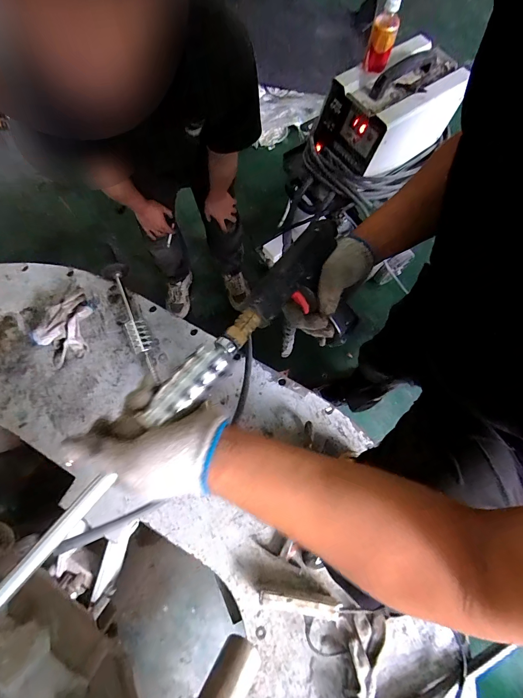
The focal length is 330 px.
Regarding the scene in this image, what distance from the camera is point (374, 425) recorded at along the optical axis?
4.538 ft

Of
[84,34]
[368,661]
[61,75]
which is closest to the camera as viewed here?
[84,34]

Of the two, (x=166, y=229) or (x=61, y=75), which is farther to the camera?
(x=166, y=229)

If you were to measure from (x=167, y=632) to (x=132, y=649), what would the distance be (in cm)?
13.2

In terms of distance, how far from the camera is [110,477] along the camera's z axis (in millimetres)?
301

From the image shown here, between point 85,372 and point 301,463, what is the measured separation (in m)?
0.81

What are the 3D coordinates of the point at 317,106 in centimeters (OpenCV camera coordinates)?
(29.4, -127.9, 175.0)

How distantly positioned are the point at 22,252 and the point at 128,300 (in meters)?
1.37

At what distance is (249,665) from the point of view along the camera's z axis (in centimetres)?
47.1

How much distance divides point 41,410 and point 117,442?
762 mm

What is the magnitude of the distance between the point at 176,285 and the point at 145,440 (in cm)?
123.3

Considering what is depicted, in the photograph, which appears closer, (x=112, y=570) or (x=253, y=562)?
(x=253, y=562)

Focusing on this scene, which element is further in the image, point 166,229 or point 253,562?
point 166,229

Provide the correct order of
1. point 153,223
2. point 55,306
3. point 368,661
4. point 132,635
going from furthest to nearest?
point 132,635 > point 153,223 > point 55,306 > point 368,661

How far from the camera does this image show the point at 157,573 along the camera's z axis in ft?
3.98

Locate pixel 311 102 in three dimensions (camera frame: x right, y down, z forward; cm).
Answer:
(26.1, -128.4, 172.8)

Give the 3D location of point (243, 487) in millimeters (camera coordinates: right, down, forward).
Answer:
(-15, 121, 290)

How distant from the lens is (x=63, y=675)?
411 mm

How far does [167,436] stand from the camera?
0.29m

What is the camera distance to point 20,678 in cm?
36.7

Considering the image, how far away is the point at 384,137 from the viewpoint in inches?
31.66

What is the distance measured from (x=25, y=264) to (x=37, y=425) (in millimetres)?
493

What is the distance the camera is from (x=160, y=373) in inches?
35.68
